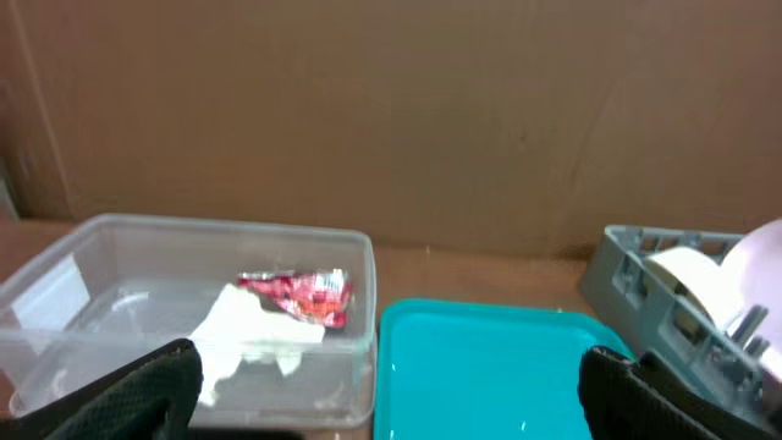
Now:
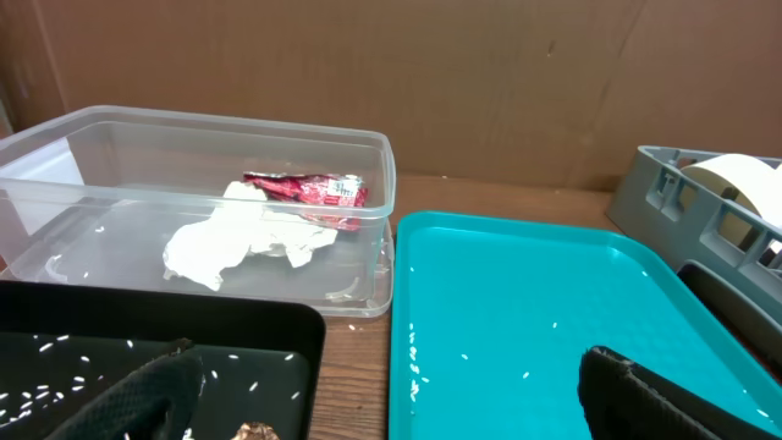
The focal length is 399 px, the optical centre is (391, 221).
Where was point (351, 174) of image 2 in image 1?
[337, 268]
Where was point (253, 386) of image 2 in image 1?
out of view
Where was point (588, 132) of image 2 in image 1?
[560, 209]
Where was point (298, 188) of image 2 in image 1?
[288, 285]
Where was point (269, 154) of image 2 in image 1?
[261, 254]
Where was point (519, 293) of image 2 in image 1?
[492, 390]
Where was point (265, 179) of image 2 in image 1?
[257, 281]
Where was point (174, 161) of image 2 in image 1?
[171, 261]
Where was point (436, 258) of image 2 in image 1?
[417, 352]
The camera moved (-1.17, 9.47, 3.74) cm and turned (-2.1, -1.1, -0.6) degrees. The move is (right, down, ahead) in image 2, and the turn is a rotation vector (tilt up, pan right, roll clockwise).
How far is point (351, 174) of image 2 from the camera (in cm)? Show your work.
In image 1: (337, 268)
Lens distortion: small
With the camera's turn undone = (337, 268) rotated by (2.1, 1.1, 0.6) degrees = (345, 253)
Disparity in y = 253 − 174 = 79 px
Pixels from centre = 253 − 221 = 32 px
Depth = (focal length × move down − pixels from centre × move ahead) ÷ disparity = (399 × 9.47 − 32 × 3.74) ÷ 79 = (3778.53 − 119.68) ÷ 79 = 3658.85 ÷ 79 = 46.3 cm
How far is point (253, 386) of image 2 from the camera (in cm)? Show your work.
In image 1: out of view, so can't triangulate
Depth ≈ 26.8 cm
